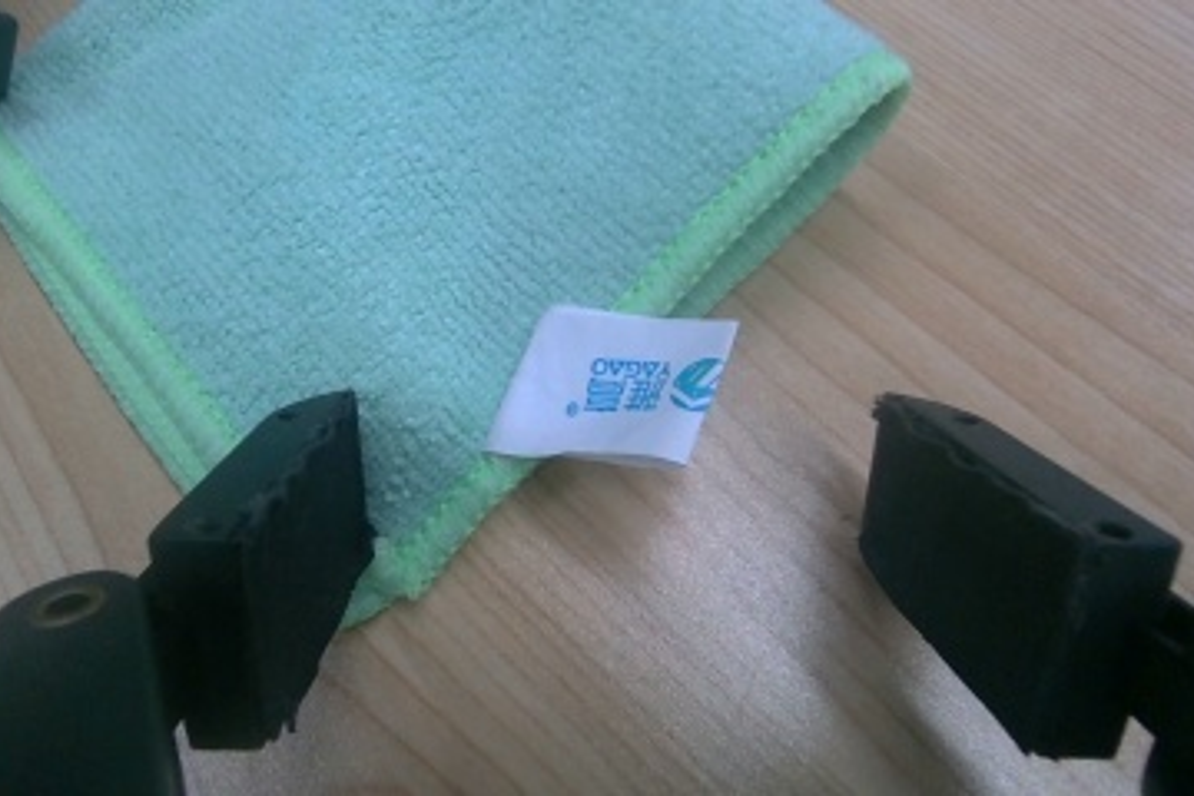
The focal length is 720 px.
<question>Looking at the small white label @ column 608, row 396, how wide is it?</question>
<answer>0.9 inches</answer>
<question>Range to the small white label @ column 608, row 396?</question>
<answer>3.5 inches</answer>
